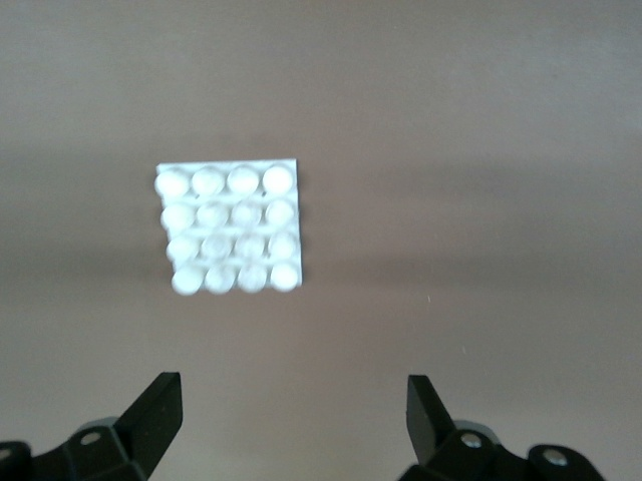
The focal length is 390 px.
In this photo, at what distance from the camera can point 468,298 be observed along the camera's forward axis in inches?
16.44

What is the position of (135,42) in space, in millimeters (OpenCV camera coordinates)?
(-159, -169, 326)

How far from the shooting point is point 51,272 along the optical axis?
394 mm

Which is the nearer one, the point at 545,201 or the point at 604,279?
the point at 545,201

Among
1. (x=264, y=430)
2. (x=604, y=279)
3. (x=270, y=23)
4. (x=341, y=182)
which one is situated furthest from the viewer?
(x=264, y=430)

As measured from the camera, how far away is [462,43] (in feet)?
1.095

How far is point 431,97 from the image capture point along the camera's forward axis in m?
0.348

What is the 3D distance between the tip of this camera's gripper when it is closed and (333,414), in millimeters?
336

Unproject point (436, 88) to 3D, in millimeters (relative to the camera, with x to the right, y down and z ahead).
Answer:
(101, -137, 346)

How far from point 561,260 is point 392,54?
272 mm

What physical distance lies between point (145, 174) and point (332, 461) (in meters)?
0.406

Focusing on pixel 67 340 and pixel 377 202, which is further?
pixel 67 340

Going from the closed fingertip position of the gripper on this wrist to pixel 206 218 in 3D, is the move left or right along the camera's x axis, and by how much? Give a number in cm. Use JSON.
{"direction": "left", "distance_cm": 9.9}

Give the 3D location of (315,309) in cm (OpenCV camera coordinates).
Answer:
(-0.9, 7.2, 41.7)

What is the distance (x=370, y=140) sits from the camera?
0.359 m

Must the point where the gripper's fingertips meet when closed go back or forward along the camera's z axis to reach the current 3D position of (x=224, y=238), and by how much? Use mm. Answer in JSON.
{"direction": "forward", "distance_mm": 210}

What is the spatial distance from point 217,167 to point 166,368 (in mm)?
239

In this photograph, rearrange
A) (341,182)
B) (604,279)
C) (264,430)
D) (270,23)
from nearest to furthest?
(270,23), (341,182), (604,279), (264,430)

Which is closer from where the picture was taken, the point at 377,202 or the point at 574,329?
the point at 377,202

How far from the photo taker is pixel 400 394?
45.8cm

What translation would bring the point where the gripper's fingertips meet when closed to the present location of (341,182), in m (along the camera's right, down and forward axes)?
(0.028, -0.117, 0.209)

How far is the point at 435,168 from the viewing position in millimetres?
370

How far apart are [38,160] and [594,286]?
22.62 inches

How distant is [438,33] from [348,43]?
3.07 inches

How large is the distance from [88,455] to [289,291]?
1.024ft

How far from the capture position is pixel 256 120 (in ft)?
1.152

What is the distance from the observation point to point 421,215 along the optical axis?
1.264ft
